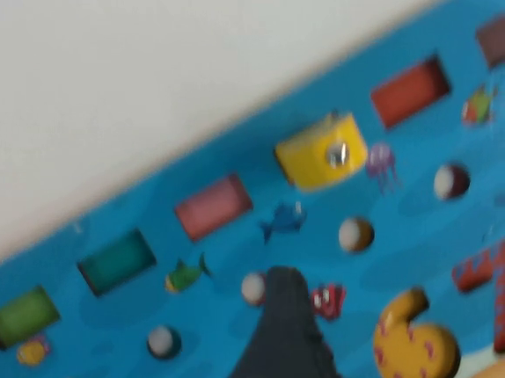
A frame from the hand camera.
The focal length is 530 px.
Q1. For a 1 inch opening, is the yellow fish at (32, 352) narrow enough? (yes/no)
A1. Yes.

